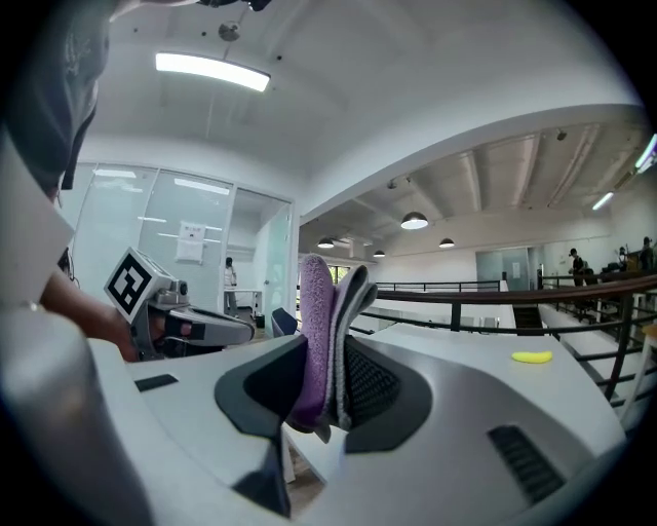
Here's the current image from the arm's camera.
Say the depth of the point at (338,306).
0.3 feet
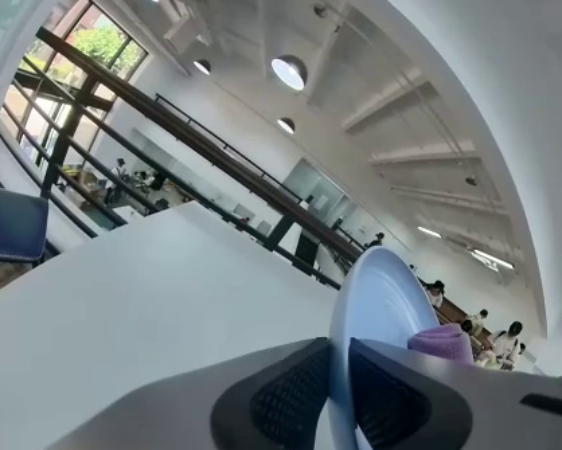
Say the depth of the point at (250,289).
1.8 feet
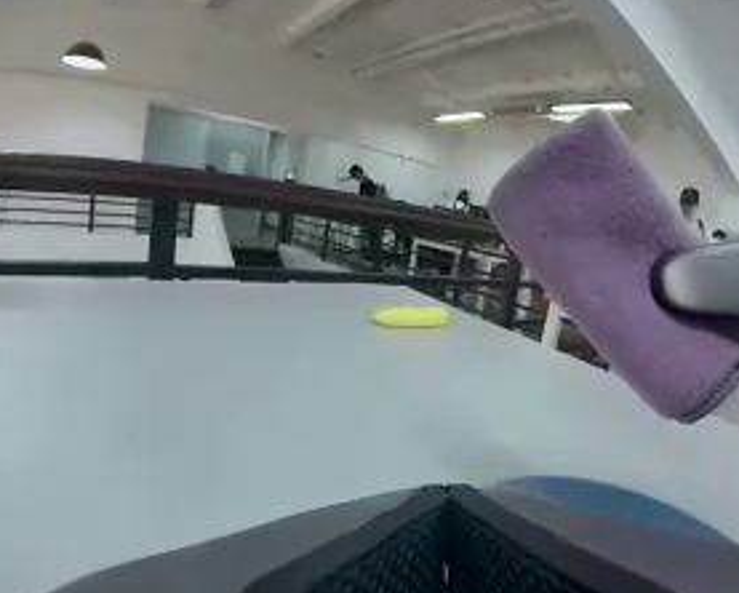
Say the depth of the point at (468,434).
1.3 feet
